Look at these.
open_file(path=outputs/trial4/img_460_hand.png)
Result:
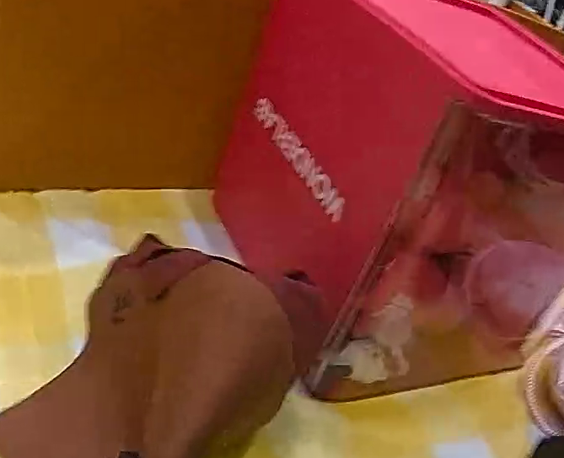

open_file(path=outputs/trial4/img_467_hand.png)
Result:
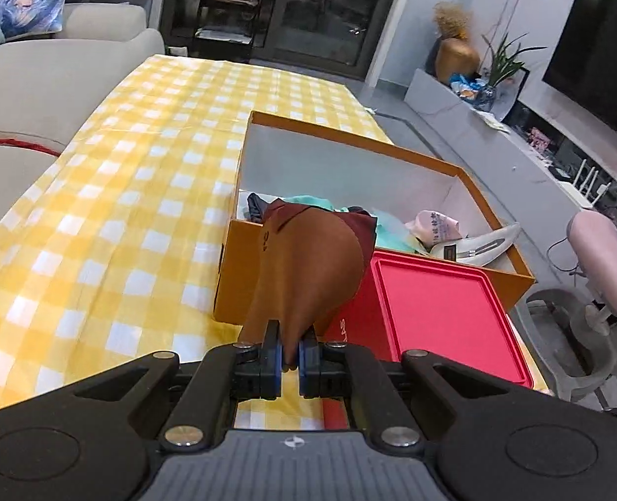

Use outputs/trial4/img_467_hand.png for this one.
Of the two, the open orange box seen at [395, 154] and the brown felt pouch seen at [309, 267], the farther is the open orange box.
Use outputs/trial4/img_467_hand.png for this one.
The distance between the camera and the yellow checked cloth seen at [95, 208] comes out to 0.366 m.
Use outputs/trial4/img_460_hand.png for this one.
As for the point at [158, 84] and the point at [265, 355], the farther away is the point at [158, 84].
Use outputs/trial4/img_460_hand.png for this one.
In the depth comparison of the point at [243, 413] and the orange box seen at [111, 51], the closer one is the point at [243, 413].
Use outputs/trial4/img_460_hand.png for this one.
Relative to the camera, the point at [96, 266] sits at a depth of 0.219 m.
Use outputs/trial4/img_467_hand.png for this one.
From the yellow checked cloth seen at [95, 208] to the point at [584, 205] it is 1.723 m.
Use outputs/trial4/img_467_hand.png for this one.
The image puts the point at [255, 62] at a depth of 2.350 m.
